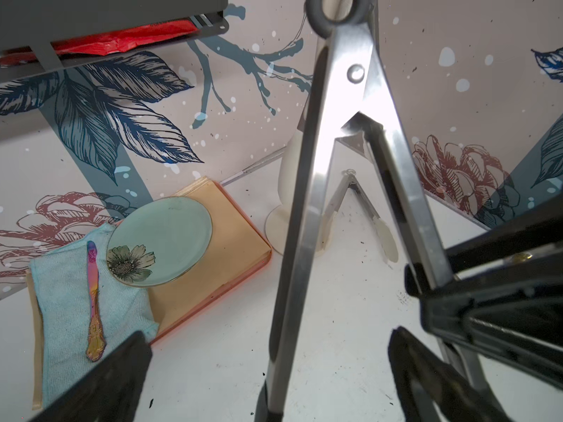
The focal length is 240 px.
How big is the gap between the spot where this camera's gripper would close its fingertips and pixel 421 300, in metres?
0.065

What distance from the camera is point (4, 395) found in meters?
0.303

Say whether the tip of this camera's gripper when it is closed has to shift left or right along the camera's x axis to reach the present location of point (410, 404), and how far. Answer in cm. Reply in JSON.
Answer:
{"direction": "right", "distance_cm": 5.1}

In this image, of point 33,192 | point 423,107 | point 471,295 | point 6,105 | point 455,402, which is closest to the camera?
point 455,402

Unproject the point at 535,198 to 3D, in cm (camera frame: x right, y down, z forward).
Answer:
(48.8, -2.3, 49.4)

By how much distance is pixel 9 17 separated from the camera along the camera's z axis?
16.6cm

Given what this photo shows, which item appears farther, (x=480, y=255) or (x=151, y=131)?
(x=151, y=131)

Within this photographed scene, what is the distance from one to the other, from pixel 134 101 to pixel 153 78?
5.3 centimetres

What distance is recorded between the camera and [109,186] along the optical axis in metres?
0.458

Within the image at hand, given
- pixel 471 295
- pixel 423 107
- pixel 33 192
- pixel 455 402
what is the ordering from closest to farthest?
pixel 455 402, pixel 471 295, pixel 33 192, pixel 423 107

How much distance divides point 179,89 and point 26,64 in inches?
11.04

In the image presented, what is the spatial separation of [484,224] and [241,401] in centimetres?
62.2

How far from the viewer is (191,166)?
559mm

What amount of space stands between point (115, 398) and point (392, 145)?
12.5 cm

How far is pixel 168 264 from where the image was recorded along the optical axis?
420 millimetres

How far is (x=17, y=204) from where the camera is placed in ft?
1.220

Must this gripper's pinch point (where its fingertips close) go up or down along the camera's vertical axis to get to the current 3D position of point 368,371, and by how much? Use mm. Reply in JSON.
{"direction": "down", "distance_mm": 161}

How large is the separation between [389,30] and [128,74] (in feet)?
1.820

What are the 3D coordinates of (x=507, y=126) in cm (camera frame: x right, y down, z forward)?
(42.2, -14.9, 47.5)

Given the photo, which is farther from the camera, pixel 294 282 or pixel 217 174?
pixel 217 174

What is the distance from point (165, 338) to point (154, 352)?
2.2 centimetres

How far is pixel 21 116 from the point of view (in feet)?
1.069

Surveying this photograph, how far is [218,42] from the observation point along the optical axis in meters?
0.455

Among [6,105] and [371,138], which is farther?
[6,105]

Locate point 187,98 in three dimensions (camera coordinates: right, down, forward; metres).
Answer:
(-0.198, -0.219, 0.476)

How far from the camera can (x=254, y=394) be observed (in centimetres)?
31.9

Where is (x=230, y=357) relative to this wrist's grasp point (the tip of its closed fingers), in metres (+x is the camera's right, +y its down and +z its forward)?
(-0.069, 0.152, 0.249)
